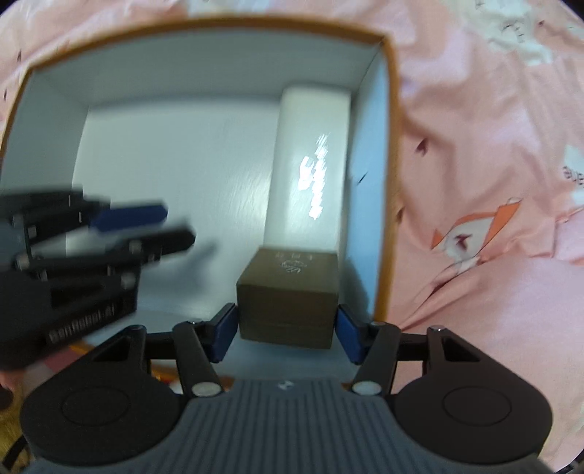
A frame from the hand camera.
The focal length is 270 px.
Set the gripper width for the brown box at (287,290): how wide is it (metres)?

I'd put it at 0.044 metres.

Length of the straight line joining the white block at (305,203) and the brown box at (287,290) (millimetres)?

Just about 85 millimetres.

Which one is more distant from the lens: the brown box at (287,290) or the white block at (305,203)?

The white block is farther.

